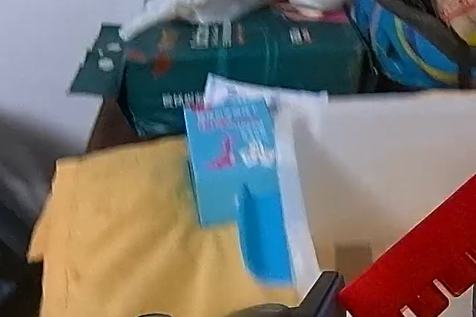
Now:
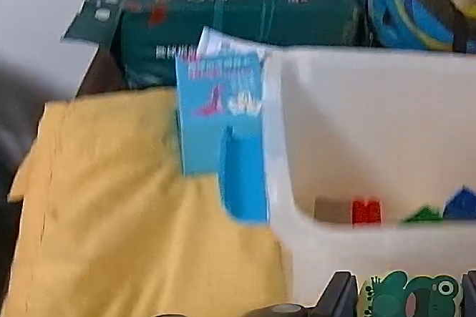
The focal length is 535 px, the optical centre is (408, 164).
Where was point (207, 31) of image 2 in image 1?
[212, 77]
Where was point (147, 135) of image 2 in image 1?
[161, 189]
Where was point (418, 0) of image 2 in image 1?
[420, 31]
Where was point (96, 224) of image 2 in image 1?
[119, 284]
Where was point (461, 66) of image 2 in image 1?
[468, 105]
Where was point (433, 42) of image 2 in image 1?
[438, 73]
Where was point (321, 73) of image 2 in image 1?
[332, 124]
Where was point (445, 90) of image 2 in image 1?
[455, 130]
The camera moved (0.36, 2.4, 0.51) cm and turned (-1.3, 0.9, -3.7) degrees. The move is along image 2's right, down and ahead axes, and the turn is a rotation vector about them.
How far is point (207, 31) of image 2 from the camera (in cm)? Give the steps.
Match in image 1: (212, 77)
Lens distortion: too large to triangulate
Depth by eye ≈ 52.4 cm
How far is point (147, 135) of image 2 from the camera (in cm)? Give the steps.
Match in image 1: (161, 189)
Lens distortion: too large to triangulate
Depth by eye ≈ 43.4 cm
